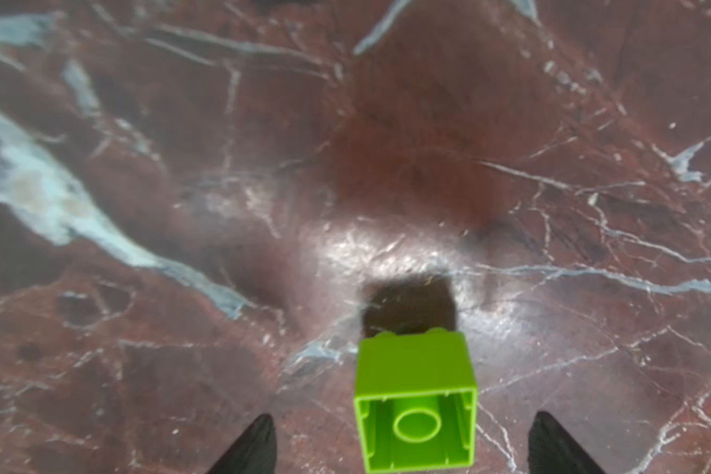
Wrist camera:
- does the gripper's pointing line pass within 3 cm of the lime-green brick
- yes
